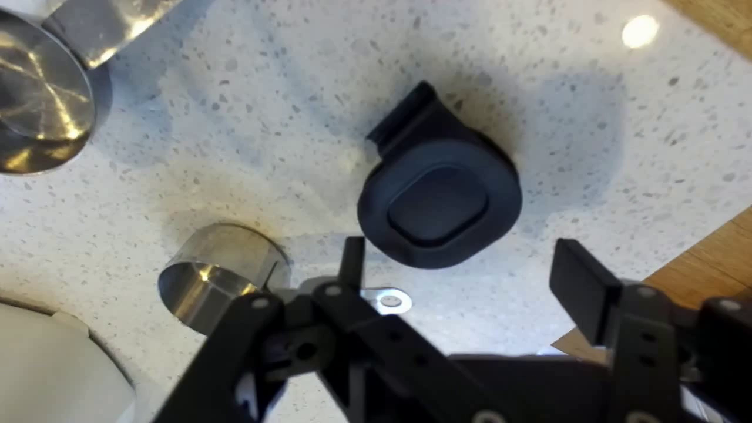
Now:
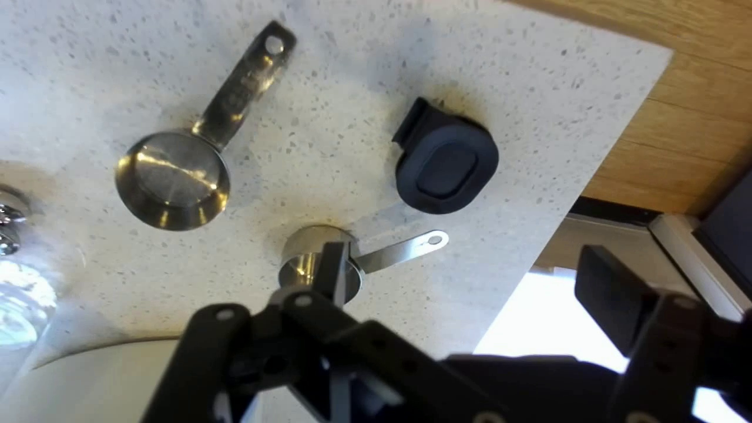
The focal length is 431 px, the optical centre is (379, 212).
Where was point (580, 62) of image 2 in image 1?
[692, 105]
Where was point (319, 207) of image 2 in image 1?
[247, 202]
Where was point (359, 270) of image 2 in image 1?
hidden
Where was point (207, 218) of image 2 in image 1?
[44, 166]
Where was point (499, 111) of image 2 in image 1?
[540, 144]
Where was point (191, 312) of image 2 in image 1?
[58, 285]
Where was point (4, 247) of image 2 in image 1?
out of view
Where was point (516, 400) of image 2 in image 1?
on the gripper
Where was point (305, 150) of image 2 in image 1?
[240, 113]
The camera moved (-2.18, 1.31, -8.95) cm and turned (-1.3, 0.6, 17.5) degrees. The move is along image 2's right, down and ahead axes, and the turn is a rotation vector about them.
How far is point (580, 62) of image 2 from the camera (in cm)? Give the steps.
In image 1: (692, 105)
Lens distortion: small
Corrected for the turn = (692, 105) rotated by (1.3, -0.6, -17.5) degrees = (640, 7)
Shift in x = 640 − 580 = 60 px
Pixels from centre = 640 − 379 = 261 px
Depth = (focal length × move right − pixels from centre × move ahead) ÷ shift = (431 × (-2.18) − 261 × (-8.95)) ÷ 60 = (-939.58 − (-2335.95)) ÷ 60 = 1396.37 ÷ 60 = 23.3 cm
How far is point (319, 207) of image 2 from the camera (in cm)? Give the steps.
In image 1: (247, 202)
Lens distortion: small
Corrected for the turn = (247, 202) rotated by (1.3, -0.6, -17.5) degrees = (244, 233)
Shift in x = 244 − 319 = -75 px
Pixels from centre = 244 − 379 = -135 px
Depth = (focal length × move right − pixels from centre × move ahead) ÷ shift = (431 × (-2.18) − (-135) × (-8.95)) ÷ (-75) = (-939.58 − 1208.25) ÷ (-75) = -2147.83 ÷ (-75) = 28.6 cm
